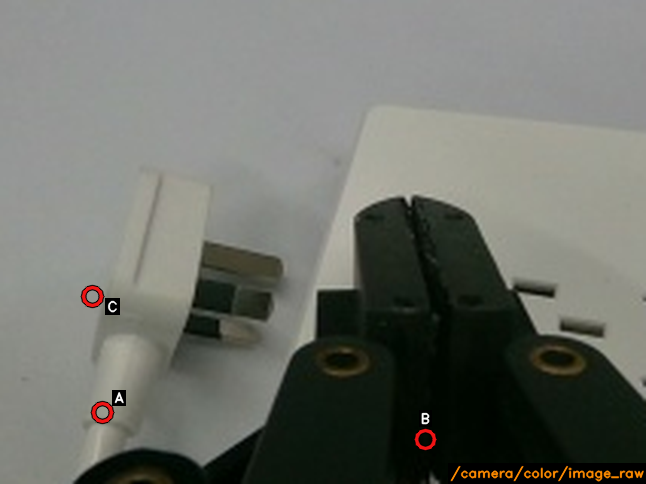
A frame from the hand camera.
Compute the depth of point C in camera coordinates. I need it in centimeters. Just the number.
16.7
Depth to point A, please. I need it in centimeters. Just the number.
12.4
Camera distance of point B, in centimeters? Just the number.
7.8
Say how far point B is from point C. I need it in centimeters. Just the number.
11.3
